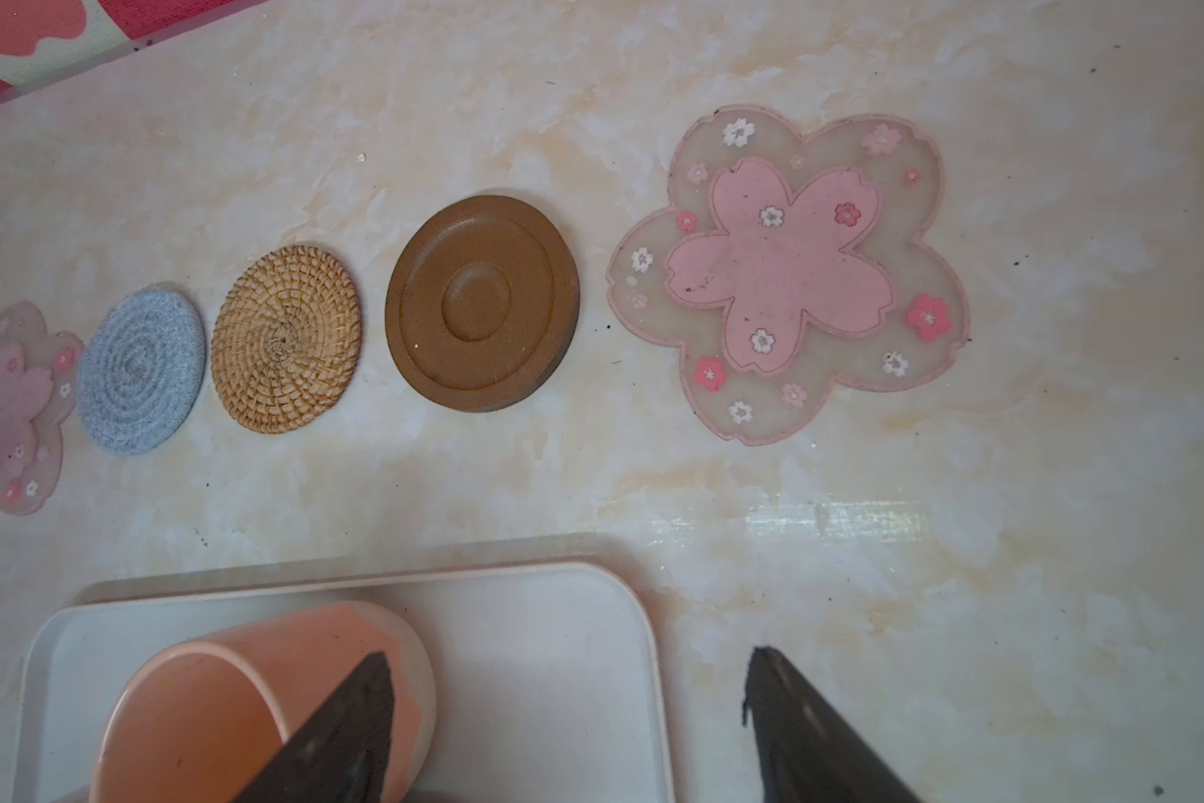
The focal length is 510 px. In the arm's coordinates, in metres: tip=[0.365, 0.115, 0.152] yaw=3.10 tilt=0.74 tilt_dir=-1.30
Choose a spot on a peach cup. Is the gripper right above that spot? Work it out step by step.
Peach cup: pixel (247, 725)
Spot straight below the gripper: (650, 595)
Error right in the image ≈ -0.168 m
Error up in the image ≈ -0.051 m
Image right, in the arm's axes = (cos(yaw), sin(yaw)) = (cos(3.10), sin(3.10)) = (-0.999, 0.042)
Image up, in the arm's axes = (-sin(yaw), cos(yaw)) = (-0.042, -0.999)
Move = error right · image right + error up · image up = -0.168 · (-0.999, 0.042) + (-0.051) · (-0.042, -0.999) = (0.170, 0.044) m
Goal = tip + move = (0.365, 0.115) + (0.170, 0.044) = (0.535, 0.159) m
Length of the move = √(0.170² + 0.044²) = 0.176 m
Lined up (within 0.02 m)? 0.176 ≥ 0.02, so no
